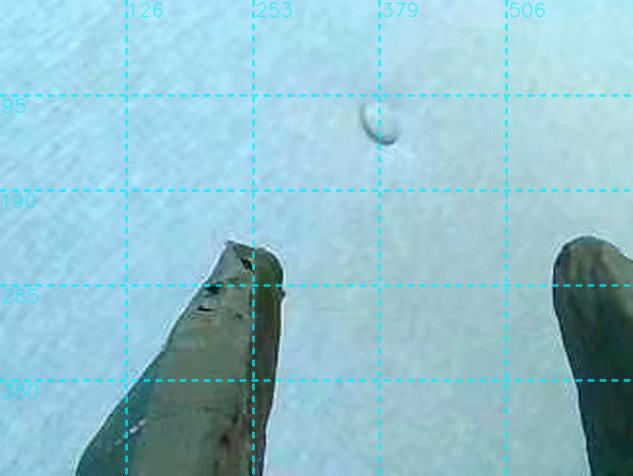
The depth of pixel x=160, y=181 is 297 mm.
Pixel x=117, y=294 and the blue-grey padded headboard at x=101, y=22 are 110 mm apart.
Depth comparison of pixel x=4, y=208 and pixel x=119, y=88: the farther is pixel x=119, y=88.
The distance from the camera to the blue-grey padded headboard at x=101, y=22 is 306 mm.
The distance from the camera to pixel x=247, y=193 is 321 mm.
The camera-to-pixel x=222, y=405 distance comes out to 74 mm.
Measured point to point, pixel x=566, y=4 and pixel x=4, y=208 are 451 mm apart.
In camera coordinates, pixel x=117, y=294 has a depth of 269 mm.
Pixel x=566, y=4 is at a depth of 570 mm.
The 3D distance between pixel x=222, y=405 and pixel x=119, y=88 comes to 248 mm.
